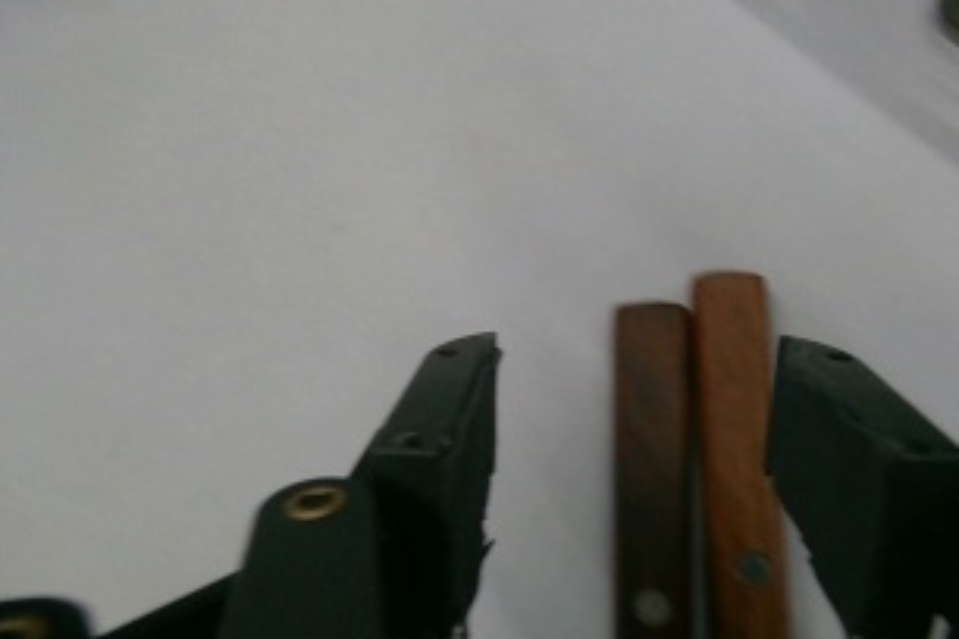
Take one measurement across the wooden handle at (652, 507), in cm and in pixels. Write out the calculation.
True size ≈ 1.3 cm
Opposite edges: (615, 507), (687, 507)
Size in the image = 687 - 615 = 72 px
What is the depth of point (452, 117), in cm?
18.0
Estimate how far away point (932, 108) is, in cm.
16.9
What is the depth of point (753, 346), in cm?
13.7
